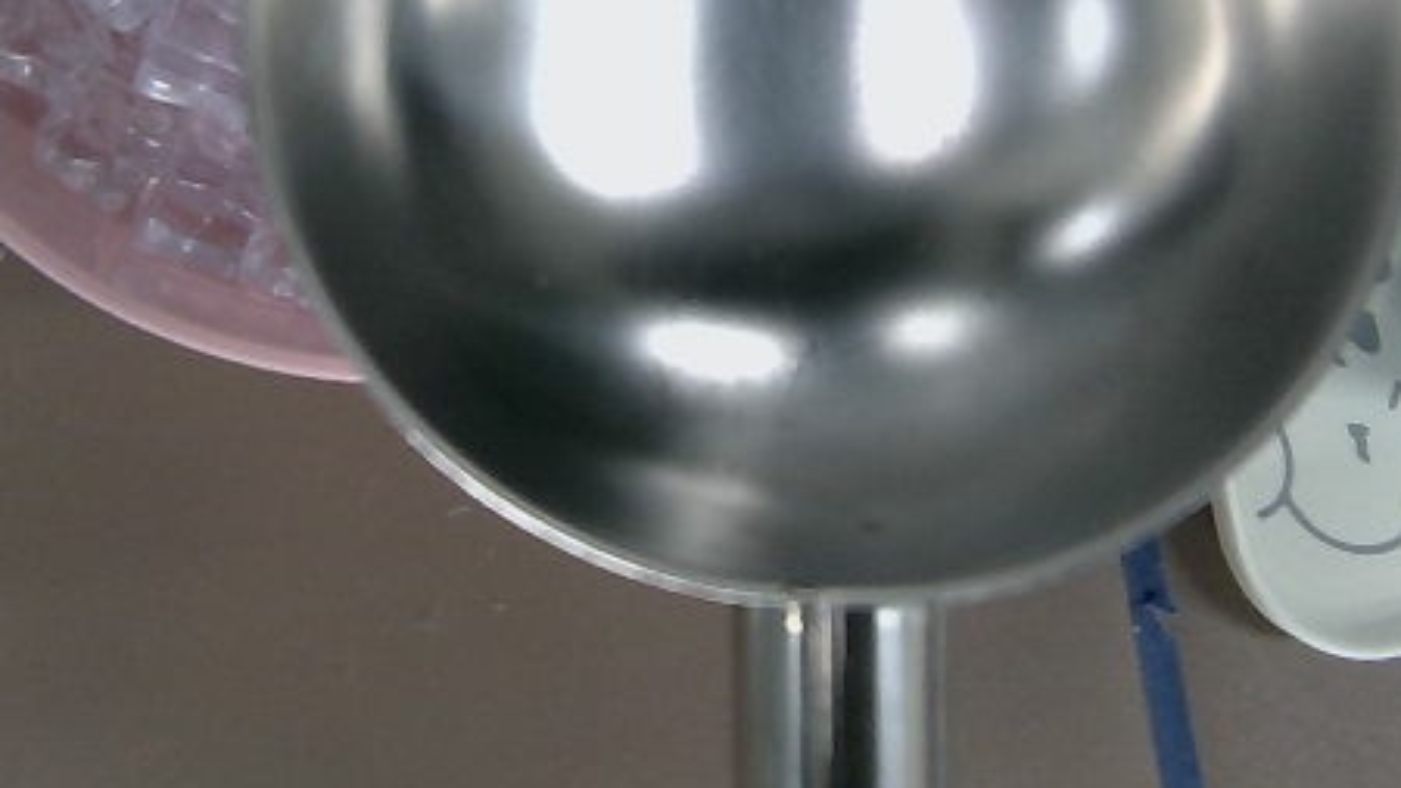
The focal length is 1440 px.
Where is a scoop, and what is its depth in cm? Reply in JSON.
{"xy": [839, 288], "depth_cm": 13.8}
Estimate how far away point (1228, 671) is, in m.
0.336
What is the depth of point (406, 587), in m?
0.317
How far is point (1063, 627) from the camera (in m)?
0.333
